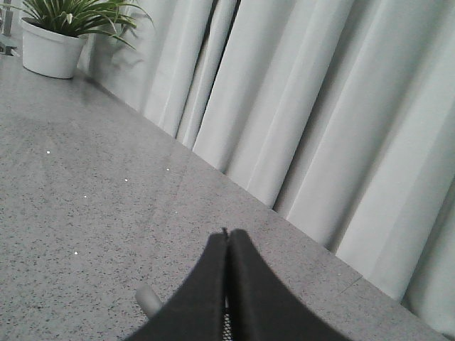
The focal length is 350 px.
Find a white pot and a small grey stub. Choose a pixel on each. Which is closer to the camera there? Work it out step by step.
White pot: pixel (50, 46), depth ≈ 96.8 cm
Small grey stub: pixel (148, 302), depth ≈ 20.7 cm
Comparison: 20.7 < 96.8
Answer: small grey stub
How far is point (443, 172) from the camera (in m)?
0.536
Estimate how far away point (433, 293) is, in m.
0.585
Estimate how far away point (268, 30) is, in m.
0.746
